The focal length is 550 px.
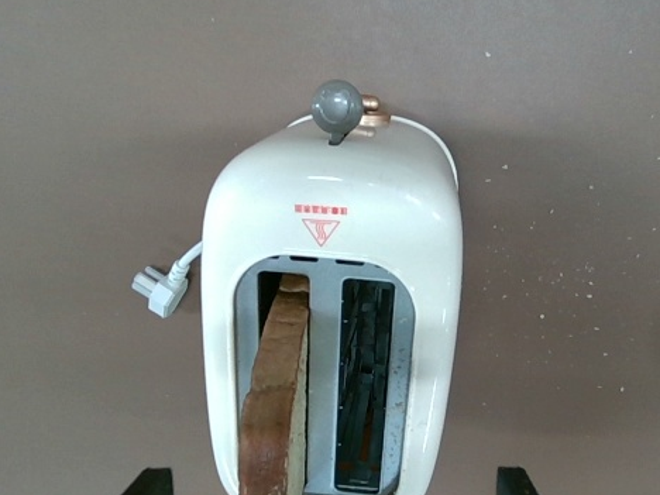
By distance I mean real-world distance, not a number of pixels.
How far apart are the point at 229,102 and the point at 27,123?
0.523 feet

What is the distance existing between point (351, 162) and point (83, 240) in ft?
0.978

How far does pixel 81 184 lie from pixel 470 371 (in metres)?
0.343

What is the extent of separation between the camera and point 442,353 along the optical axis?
0.265m

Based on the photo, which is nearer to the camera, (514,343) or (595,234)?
(595,234)

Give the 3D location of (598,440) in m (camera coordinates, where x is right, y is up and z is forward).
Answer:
(0.228, -0.164, 0.440)

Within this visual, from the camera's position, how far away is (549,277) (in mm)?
404

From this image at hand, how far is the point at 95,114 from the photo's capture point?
0.422 m

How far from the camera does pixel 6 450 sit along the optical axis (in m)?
0.542

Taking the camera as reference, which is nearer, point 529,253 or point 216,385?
point 216,385

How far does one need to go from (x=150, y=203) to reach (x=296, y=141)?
0.217 metres

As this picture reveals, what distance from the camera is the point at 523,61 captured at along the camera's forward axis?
0.363 metres

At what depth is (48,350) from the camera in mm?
496

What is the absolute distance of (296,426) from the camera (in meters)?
0.242

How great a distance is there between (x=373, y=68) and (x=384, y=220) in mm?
175

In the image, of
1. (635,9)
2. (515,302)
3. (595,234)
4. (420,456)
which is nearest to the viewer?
(420,456)

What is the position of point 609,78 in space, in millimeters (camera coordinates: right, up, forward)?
(188, 114, 357)

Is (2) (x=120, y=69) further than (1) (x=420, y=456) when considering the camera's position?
Yes

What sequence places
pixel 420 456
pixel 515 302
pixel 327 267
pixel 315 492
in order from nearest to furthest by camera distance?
pixel 327 267, pixel 420 456, pixel 315 492, pixel 515 302

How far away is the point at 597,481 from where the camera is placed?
452 millimetres

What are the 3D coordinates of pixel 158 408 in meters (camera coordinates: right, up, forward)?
(-0.154, -0.145, 0.498)

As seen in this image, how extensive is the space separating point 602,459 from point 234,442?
332mm

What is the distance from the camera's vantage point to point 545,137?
375 mm
